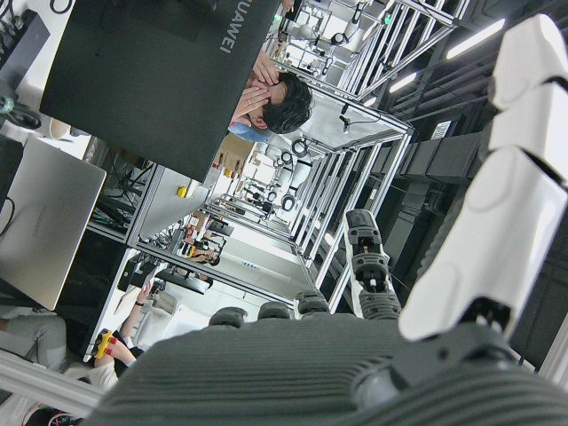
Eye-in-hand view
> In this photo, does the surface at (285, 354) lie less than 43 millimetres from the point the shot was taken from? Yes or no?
No
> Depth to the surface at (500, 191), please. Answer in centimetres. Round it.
About 8 centimetres
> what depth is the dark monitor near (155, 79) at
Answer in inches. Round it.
About 27 inches
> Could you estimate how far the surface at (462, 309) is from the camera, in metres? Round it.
About 0.08 metres
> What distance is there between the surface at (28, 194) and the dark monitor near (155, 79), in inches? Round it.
About 17 inches
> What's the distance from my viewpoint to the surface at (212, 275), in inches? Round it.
About 90 inches
